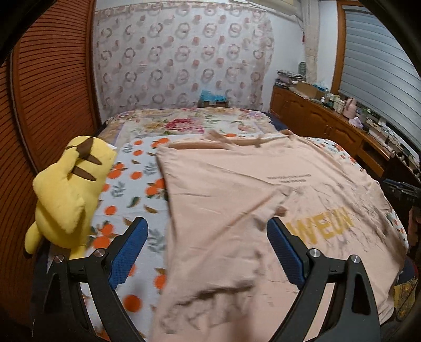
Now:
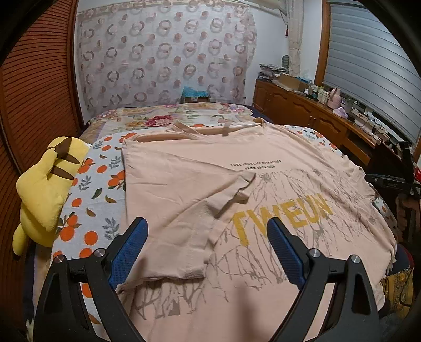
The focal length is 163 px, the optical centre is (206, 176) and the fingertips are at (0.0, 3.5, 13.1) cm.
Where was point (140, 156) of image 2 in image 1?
[180, 165]
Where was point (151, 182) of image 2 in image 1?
[195, 193]
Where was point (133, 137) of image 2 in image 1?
[167, 143]
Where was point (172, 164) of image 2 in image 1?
[213, 175]
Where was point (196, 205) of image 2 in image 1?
[243, 218]
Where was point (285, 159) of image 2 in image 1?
[314, 173]
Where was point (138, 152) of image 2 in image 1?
[177, 160]
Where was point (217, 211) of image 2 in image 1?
[262, 224]
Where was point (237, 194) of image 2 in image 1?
[277, 207]
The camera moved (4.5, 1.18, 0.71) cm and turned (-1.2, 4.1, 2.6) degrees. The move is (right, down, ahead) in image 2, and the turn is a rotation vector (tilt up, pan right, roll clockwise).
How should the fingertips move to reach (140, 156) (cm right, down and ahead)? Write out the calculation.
Same point in image 1: (180, 165)
Lens distortion: too large to triangulate
Depth by eye: about 24.9 cm
Right of the camera: about -10.8 cm
Down from the camera: about -3.2 cm
Offset = (right, down, depth) - fingertips = (-10.8, -3.2, 24.9) - (0.0, 3.5, 13.1) = (-10.8, -6.7, 11.8) cm
Between the fingers? no
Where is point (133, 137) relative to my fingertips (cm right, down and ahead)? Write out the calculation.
Same point in image 1: (167, 143)
Lens distortion: too large to triangulate
Depth by eye: about 29.4 cm
Right of the camera: about -14.6 cm
Down from the camera: about -7.7 cm
Offset = (right, down, depth) - fingertips = (-14.6, -7.7, 29.4) - (0.0, 3.5, 13.1) = (-14.6, -11.2, 16.3) cm
Between the fingers? no
